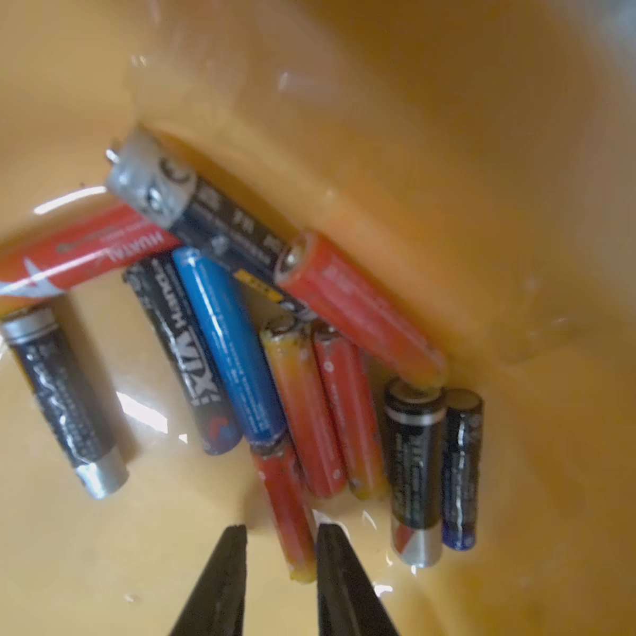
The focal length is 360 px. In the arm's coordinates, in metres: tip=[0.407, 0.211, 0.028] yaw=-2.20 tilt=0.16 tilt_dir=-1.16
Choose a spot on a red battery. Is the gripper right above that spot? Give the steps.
Red battery: pixel (289, 512)
Where the gripper would land: (282, 541)
Gap right in the image: about 0.002 m
Gap up in the image: about 0.010 m
Image right, in the arm's axes = (cos(yaw), sin(yaw)) = (cos(-2.20), sin(-2.20)) = (-0.589, -0.808)
Image up, in the arm's axes = (-sin(yaw), cos(yaw)) = (0.808, -0.589)
Move = gap right * image right + gap up * image up = 0.002 * (-0.589, -0.808) + 0.010 * (0.808, -0.589) = (0.007, -0.008) m
Target = tip + move = (0.407, 0.211) + (0.007, -0.008) = (0.414, 0.203) m
Length of the move = sqrt(0.007^2 + (-0.008)^2) = 0.011 m
Lined up (within 0.02 m)? 0.011 < 0.02, so yes
